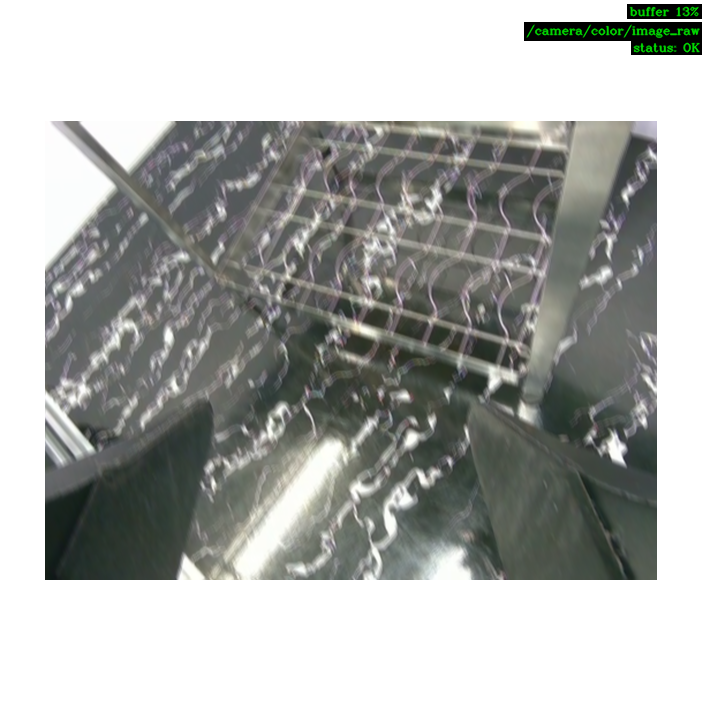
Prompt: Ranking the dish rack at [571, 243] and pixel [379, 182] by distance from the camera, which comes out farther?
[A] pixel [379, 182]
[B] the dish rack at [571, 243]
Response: A

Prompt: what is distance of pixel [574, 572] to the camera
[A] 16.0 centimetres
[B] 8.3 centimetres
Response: B

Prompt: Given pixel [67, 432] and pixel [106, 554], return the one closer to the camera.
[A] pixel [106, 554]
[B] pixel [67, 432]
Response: A

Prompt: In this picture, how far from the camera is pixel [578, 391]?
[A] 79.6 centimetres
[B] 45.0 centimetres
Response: B

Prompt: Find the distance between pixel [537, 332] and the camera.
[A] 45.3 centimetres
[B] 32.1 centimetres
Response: B

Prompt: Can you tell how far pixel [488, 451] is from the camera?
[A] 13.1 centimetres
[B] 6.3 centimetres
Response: A

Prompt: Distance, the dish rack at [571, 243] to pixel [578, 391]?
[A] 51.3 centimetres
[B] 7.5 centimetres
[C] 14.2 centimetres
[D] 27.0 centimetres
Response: D

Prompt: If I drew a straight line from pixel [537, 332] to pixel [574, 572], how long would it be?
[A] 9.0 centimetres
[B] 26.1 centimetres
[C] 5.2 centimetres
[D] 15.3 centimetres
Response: B

